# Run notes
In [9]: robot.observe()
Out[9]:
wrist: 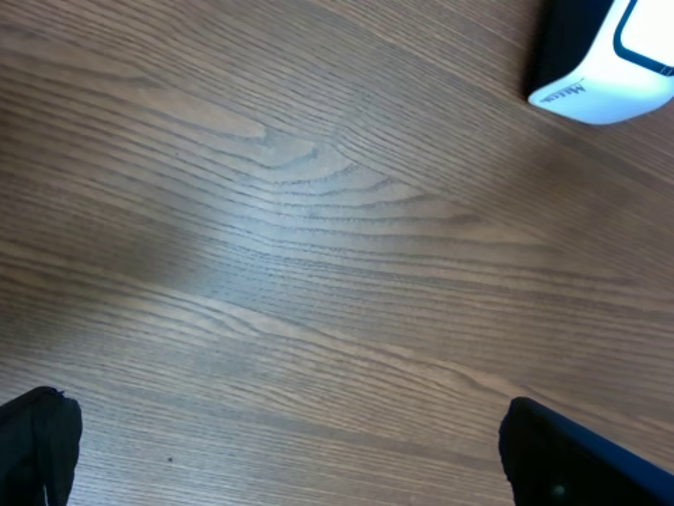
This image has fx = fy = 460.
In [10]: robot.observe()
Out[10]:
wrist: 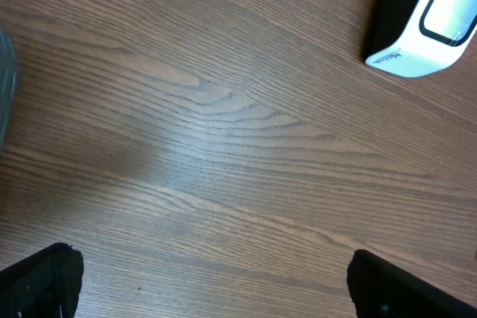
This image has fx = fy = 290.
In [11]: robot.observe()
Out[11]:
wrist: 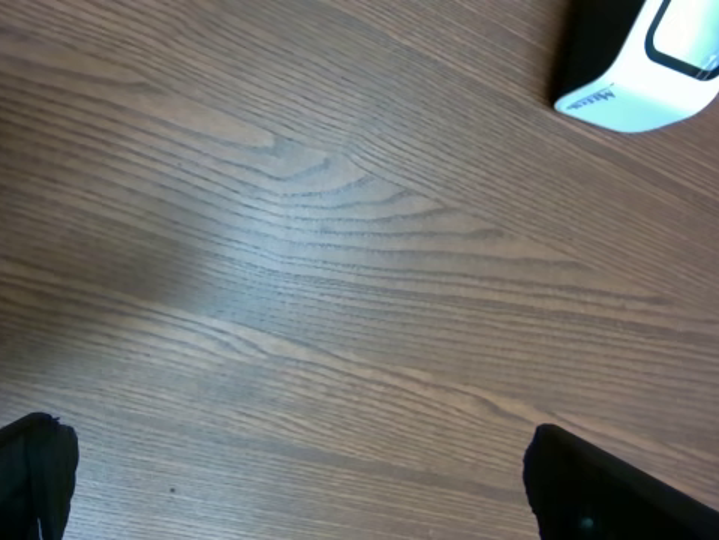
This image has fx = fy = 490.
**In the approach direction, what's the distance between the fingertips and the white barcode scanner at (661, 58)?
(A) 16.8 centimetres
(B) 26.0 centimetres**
B

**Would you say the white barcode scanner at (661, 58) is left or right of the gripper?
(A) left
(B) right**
B

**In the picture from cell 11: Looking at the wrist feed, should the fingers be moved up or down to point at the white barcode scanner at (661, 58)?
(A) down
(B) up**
B

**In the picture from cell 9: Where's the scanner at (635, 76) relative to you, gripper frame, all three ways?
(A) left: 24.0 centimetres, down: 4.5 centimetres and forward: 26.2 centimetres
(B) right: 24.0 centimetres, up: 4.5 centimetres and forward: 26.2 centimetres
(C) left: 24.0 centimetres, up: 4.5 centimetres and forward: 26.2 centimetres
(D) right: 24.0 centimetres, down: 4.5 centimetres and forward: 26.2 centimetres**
B

